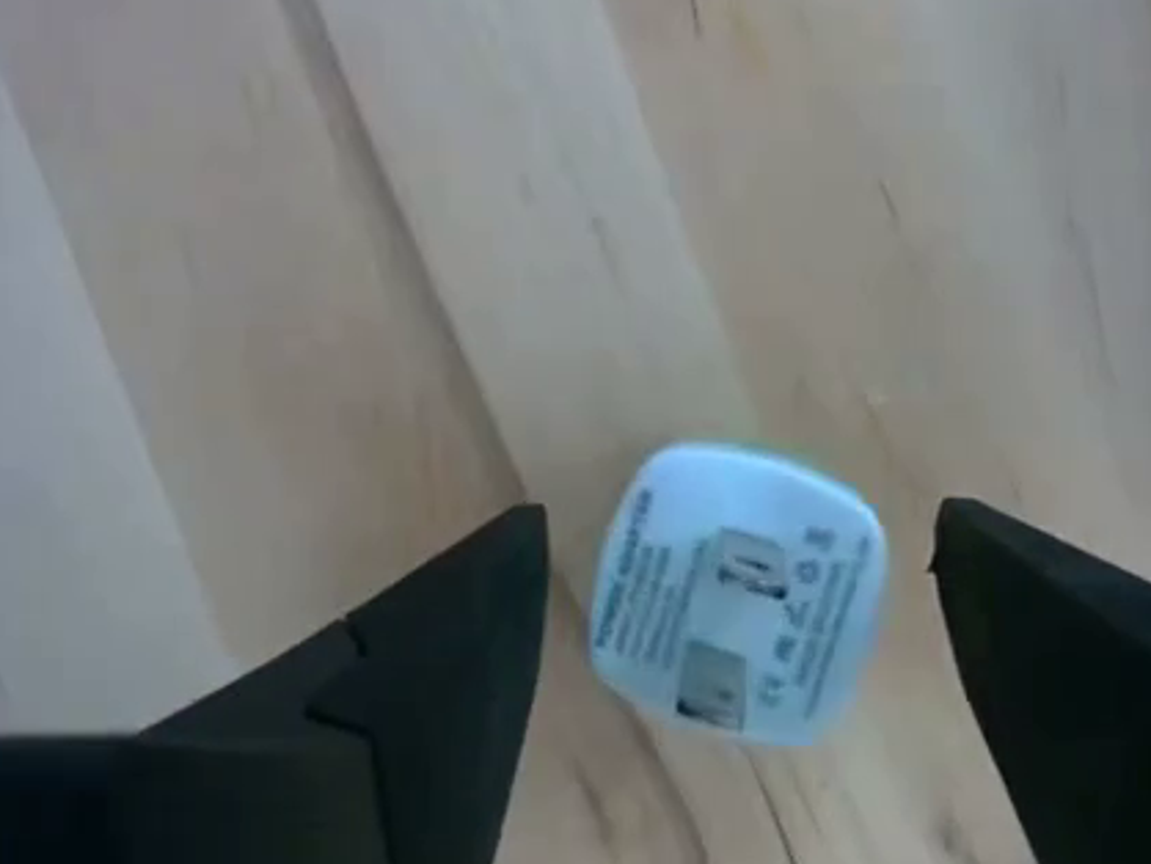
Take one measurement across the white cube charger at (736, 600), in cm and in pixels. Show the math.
True span ~ 3.5 cm
Edge pixels: (701, 726), (776, 458)
Apparent span = sqrt((776 - 701)**2 + (726 - 458)**2) = 278 px
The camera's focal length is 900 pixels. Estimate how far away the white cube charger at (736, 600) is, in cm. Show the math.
Distance from the camera = focal length * true span / apparent span = 900 * 3.5 / 278 = 11.3 cm
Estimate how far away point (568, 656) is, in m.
0.134
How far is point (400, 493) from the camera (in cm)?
13.4
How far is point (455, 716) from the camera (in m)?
0.074
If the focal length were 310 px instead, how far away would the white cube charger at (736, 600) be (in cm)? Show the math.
Distance from the camera = focal length * true span / apparent span = 310 * 3.5 / 278 = 3.9 cm
